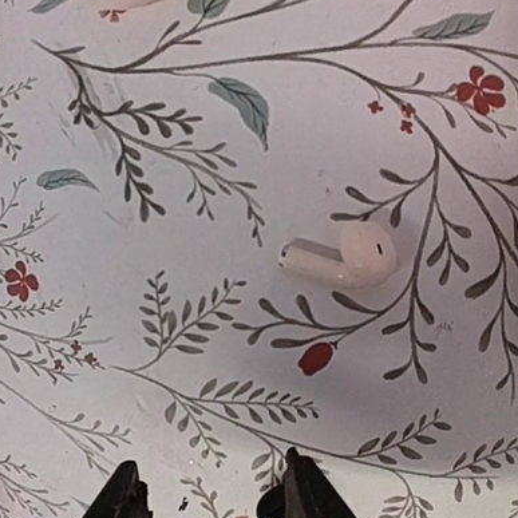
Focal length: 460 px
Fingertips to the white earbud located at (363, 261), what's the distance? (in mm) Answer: approx. 64 mm
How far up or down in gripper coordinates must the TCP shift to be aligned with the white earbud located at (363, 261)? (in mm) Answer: up 36 mm
